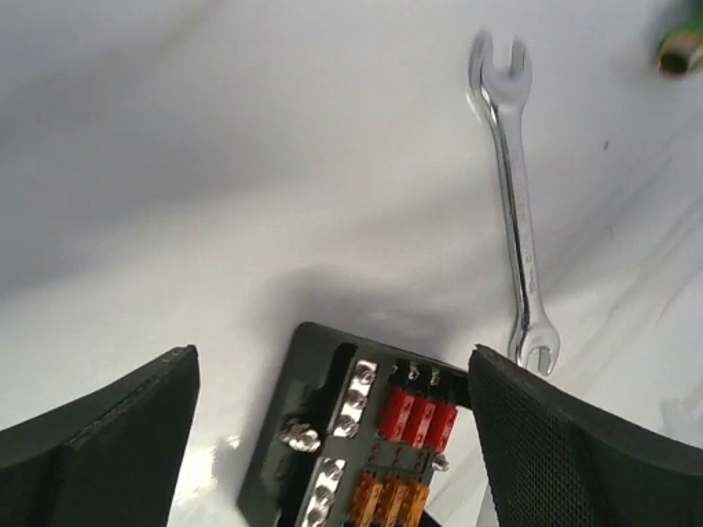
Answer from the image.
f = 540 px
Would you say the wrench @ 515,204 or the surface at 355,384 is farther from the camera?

The farther one is the wrench @ 515,204.

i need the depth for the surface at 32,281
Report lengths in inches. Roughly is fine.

Estimated at 7 in.

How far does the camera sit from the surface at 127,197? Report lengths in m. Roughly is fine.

The depth is 0.18 m.

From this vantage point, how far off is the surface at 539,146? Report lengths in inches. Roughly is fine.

Looks like 11 in.

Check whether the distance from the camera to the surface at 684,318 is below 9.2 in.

No

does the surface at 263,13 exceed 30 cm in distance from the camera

No

